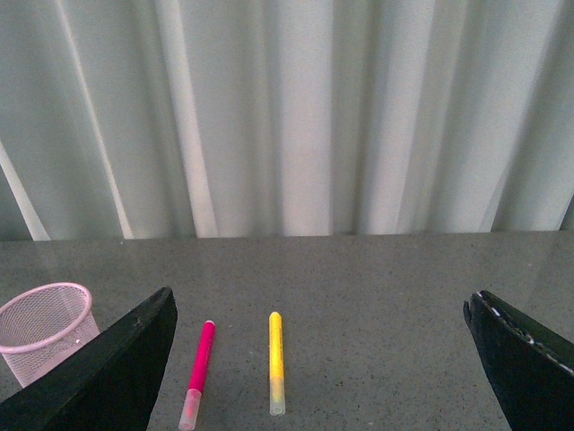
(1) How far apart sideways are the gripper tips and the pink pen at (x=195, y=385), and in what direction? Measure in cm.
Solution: left: 10.5
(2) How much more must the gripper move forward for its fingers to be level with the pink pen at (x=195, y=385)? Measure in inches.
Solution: 6.3
